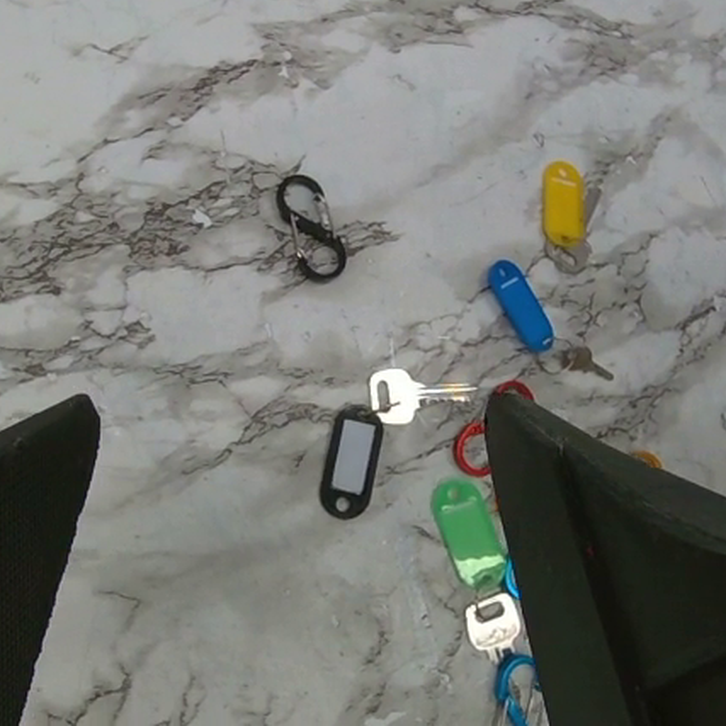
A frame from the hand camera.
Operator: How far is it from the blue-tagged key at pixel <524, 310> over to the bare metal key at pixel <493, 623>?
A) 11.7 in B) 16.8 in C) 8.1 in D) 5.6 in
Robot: D)
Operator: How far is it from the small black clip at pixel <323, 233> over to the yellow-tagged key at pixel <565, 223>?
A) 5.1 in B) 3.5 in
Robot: A)
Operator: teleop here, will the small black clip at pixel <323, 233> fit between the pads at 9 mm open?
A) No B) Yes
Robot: A)
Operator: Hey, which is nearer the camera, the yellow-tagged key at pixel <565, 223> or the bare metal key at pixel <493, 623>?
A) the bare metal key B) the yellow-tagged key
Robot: A)
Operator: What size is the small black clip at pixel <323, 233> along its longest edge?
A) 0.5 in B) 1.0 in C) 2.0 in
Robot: C)
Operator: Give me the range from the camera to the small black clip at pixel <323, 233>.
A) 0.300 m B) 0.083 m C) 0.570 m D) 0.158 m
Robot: A)
